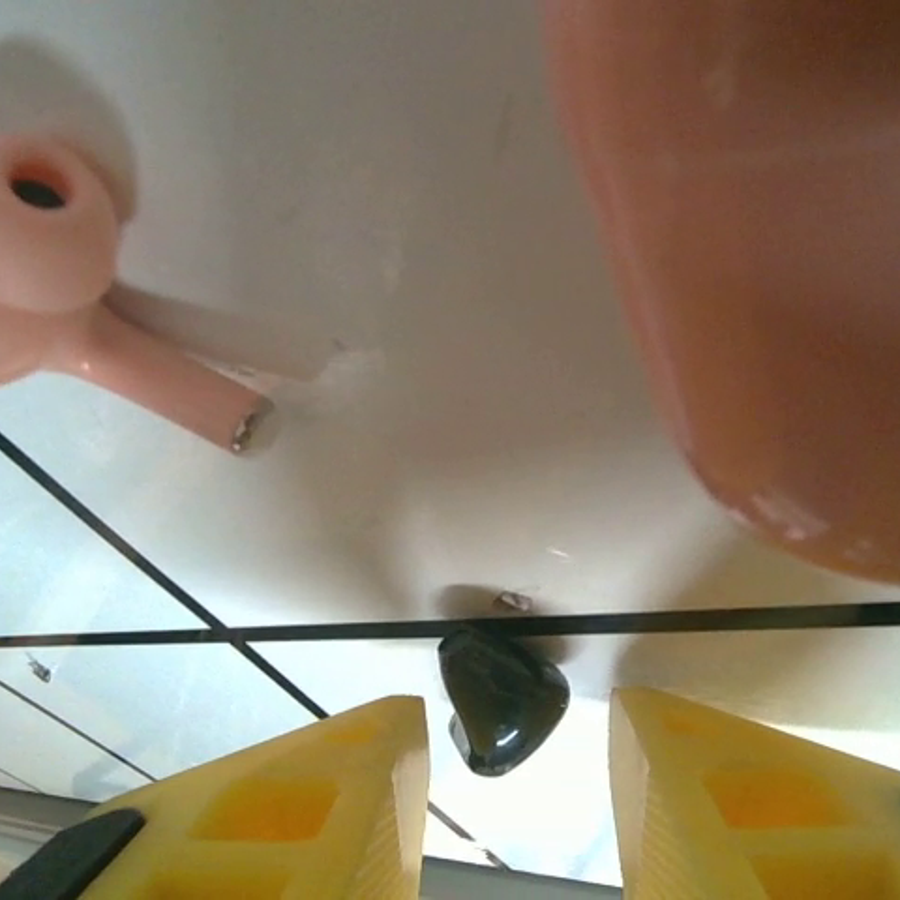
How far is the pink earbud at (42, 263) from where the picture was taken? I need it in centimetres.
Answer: 5.2 centimetres
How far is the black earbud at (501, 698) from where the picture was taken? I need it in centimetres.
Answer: 8.7 centimetres
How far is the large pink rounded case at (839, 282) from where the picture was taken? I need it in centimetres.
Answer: 4.6 centimetres
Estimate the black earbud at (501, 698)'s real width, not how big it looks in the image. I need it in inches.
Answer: 0.6 inches
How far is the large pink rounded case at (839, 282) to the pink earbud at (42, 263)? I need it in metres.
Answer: 0.054 metres
